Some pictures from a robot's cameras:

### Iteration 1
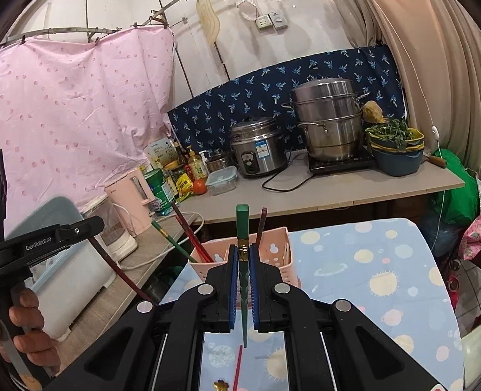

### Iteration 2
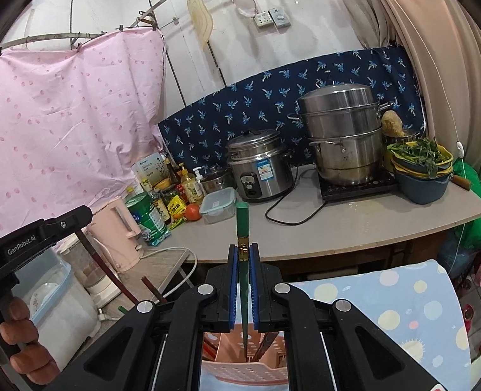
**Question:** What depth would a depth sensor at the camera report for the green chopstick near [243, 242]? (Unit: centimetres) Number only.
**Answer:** 11.1

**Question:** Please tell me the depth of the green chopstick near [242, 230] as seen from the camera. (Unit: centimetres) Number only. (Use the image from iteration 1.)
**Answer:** 10.8

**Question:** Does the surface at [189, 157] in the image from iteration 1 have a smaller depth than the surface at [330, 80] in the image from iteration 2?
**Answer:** nope

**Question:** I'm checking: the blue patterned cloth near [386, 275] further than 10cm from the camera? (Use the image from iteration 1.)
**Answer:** yep

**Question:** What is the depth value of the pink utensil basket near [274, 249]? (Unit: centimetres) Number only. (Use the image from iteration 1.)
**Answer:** 36.6

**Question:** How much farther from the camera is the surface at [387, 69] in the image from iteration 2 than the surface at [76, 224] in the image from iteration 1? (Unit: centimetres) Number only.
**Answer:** 42.1

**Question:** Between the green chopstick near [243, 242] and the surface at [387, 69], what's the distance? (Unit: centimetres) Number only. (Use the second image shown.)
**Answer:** 100.1

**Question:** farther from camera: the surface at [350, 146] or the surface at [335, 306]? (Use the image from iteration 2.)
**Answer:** surface at [350, 146]

